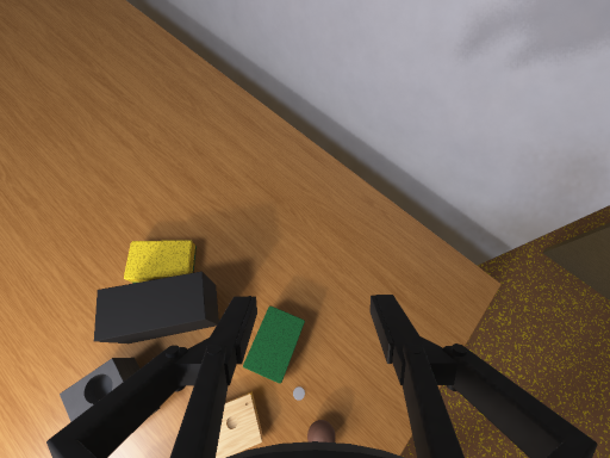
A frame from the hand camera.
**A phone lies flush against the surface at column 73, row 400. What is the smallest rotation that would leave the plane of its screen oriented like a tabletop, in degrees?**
0 degrees.

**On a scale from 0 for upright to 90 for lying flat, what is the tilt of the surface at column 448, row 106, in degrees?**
0 degrees.

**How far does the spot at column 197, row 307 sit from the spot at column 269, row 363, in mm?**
140 mm.

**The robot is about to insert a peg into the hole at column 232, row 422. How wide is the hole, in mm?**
16 mm.

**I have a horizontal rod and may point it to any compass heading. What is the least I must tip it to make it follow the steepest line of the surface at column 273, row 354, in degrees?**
0 degrees.

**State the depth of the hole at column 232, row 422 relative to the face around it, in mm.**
5 mm.

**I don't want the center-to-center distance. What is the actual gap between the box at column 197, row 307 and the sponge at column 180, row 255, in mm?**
15 mm.

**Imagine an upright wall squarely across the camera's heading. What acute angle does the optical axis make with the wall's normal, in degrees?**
66 degrees.

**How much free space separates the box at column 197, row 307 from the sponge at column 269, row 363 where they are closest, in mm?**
68 mm.

